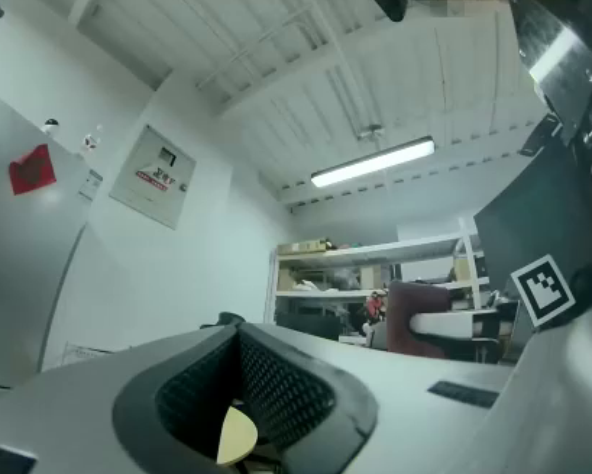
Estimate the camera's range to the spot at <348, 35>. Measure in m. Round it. The spot at <348, 35> lies at roughly 1.2 metres from the camera.
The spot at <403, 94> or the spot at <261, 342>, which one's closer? Between the spot at <261, 342> and the spot at <403, 94>, the lens is nearest to the spot at <261, 342>.
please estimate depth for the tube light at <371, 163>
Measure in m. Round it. From where the picture was taken, the tube light at <371, 163> is about 2.0 metres away.
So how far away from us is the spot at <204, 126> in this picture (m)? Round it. From the lens, the spot at <204, 126> is about 1.6 metres away.
